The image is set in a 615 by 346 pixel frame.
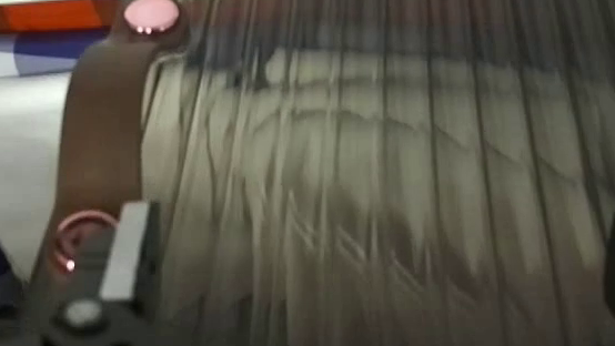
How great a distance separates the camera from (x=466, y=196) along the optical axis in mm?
209

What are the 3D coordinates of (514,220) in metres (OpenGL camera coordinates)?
(0.050, -0.011, -0.203)

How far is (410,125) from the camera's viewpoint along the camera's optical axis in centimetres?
22.4

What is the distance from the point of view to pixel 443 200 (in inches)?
8.24

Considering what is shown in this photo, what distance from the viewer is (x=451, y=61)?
237mm

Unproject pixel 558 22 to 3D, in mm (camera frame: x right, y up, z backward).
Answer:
(72, 43, -241)

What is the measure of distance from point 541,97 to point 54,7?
203 millimetres

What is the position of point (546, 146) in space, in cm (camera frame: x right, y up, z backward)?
(6.1, 0.7, -21.5)

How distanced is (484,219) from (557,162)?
0.025m

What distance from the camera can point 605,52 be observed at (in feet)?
0.759

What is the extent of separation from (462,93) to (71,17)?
182mm

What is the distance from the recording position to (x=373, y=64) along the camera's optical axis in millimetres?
239

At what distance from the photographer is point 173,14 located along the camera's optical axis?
25.6cm

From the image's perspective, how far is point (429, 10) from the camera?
0.822 ft

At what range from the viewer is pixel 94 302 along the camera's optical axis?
117mm
